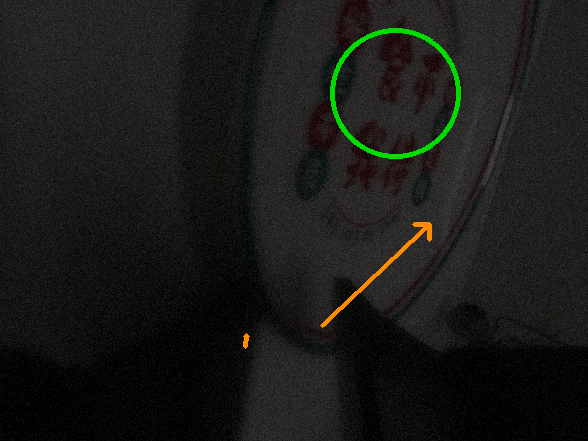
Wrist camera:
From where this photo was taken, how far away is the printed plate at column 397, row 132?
Approximately 179 mm

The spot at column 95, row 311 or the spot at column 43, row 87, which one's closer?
The spot at column 43, row 87

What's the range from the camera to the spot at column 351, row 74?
Approximately 142 mm

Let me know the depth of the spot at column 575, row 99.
Approximately 302 mm

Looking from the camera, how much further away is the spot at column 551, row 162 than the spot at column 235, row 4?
Approximately 214 mm

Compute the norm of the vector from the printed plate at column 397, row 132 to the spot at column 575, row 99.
Approximately 207 mm

